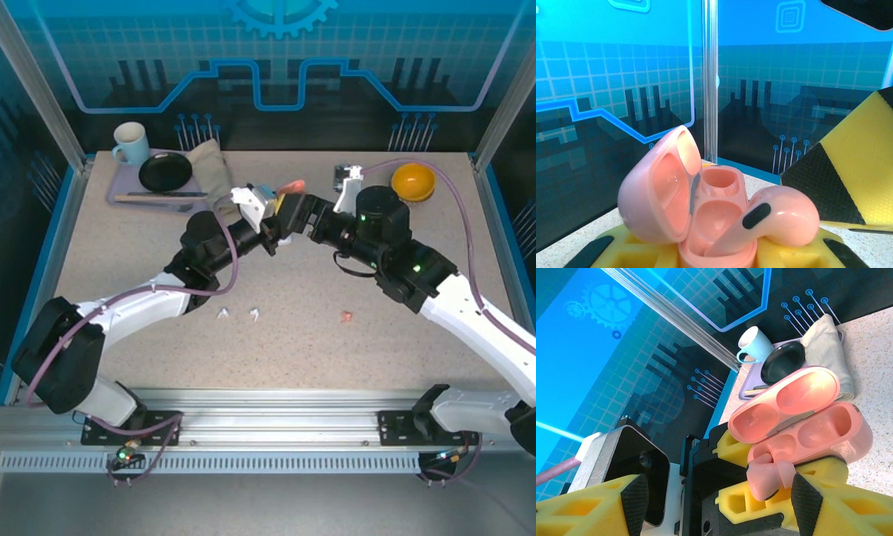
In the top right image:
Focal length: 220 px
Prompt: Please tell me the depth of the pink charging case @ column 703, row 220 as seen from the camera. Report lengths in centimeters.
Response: roughly 7.8 cm

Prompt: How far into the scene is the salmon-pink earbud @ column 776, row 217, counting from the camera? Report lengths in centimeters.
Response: roughly 6.0 cm

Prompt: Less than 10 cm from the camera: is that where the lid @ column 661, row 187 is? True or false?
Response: true

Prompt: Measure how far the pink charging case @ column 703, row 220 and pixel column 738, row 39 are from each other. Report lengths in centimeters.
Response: roughly 69.2 cm

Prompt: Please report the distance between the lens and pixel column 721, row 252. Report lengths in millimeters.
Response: roughly 65 mm

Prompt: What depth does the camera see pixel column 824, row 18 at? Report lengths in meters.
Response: roughly 0.535 m

